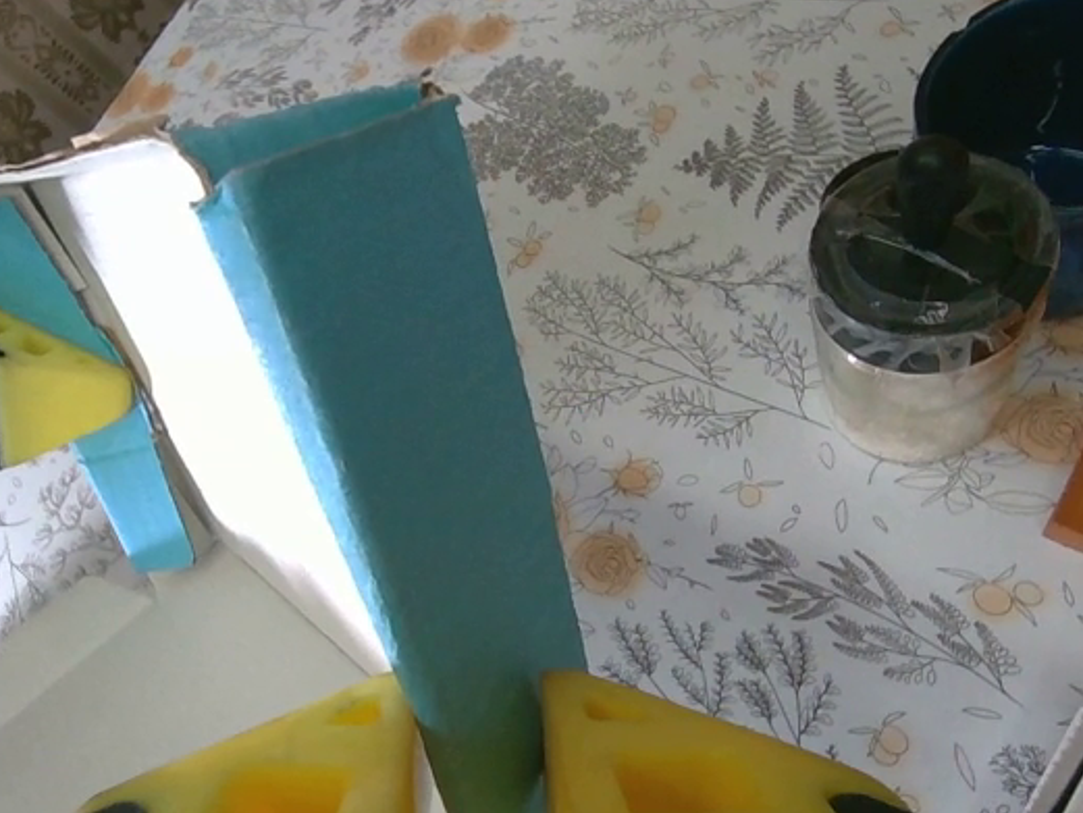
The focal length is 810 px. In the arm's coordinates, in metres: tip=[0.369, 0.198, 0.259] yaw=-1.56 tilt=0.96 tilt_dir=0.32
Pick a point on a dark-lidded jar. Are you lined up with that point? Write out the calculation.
Dark-lidded jar: at (936, 240)
Spot straight below the gripper: (484, 710)
Error right in the picture ≈ 0.084 m
Error up in the picture ≈ 0.124 m
Picture right, in the arm's axes = (cos(yaw), sin(yaw)) = (cos(-1.56), sin(-1.56)) = (0.011, -1.000)
Picture up, in the arm's axes = (-sin(yaw), cos(yaw)) = (1.000, 0.011)
Move = error right · picture right + error up · picture up = 0.084 · (0.011, -1.000) + 0.124 · (1.000, 0.011) = (0.125, -0.083) m
Goal = tip + move = (0.369, 0.198) + (0.125, -0.083) = (0.494, 0.115) m
Distance to move = √(0.125² + (-0.083)²) = 0.150 m
Lined up (within 0.02 m)? 0.150 ≥ 0.02, so no
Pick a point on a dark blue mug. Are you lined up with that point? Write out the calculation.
Dark blue mug: at (1029, 84)
Spot straight below the gripper: (484, 710)
Error right in the picture ≈ 0.139 m
Error up in the picture ≈ 0.213 m
Picture right, in the arm's axes = (cos(yaw), sin(yaw)) = (cos(-1.56), sin(-1.56)) = (0.011, -1.000)
Picture up, in the arm's axes = (-sin(yaw), cos(yaw)) = (1.000, 0.011)
Move = error right · picture right + error up · picture up = 0.139 · (0.011, -1.000) + 0.213 · (1.000, 0.011) = (0.215, -0.137) m
Goal = tip + move = (0.369, 0.198) + (0.215, -0.137) = (0.584, 0.061) m
Distance to move = √(0.215² + (-0.137)²) = 0.255 m
Lined up (within 0.02 m)? 0.255 ≥ 0.02, so no
